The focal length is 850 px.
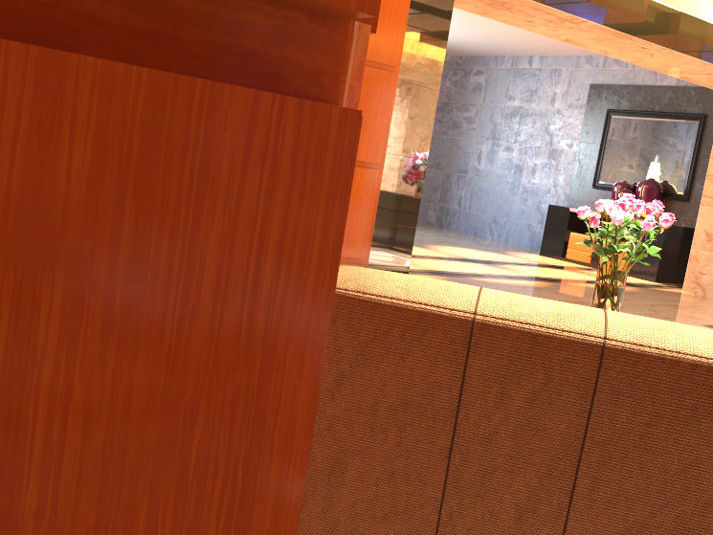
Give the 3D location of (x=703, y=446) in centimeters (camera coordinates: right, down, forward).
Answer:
(38, 20, 95)

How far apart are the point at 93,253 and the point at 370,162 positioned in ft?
21.9

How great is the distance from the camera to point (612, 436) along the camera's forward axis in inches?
38.3

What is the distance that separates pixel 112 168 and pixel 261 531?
221 millimetres

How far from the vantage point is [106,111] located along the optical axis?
1.23 ft

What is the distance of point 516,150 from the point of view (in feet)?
52.0

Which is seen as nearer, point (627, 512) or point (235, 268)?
point (235, 268)

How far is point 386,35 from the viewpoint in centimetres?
683

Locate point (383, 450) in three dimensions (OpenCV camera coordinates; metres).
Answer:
(0.03, 0.22, 1.04)

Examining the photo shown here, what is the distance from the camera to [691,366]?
94 cm

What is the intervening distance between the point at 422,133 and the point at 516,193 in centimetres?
883

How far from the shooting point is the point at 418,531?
1053 millimetres

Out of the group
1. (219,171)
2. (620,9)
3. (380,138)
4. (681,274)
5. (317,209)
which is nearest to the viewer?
(219,171)

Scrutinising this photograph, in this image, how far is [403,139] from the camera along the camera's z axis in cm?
720

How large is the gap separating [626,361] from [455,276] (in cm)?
854

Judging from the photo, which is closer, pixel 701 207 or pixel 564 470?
pixel 564 470

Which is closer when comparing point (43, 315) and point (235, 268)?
point (43, 315)

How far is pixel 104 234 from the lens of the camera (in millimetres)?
385

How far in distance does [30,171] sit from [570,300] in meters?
8.96

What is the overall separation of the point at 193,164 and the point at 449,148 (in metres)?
17.1

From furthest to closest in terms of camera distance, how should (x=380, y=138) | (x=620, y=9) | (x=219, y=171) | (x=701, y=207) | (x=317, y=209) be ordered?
(x=701, y=207), (x=620, y=9), (x=380, y=138), (x=317, y=209), (x=219, y=171)

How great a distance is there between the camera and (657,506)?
3.22 ft

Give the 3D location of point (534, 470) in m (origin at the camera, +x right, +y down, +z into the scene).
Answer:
(0.21, 0.24, 1.00)
